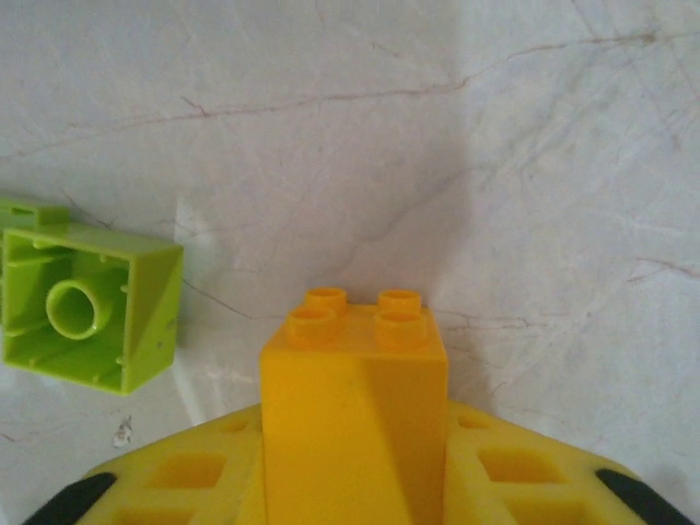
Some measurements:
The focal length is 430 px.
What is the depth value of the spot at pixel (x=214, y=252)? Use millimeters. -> 108 mm
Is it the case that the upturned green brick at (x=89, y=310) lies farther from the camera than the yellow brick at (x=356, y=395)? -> Yes
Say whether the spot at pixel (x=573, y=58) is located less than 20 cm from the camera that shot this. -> Yes
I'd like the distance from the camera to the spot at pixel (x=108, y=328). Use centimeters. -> 9.7 cm
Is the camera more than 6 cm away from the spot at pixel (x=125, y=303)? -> Yes
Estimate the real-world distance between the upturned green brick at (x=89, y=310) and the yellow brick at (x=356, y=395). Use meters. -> 0.066 m
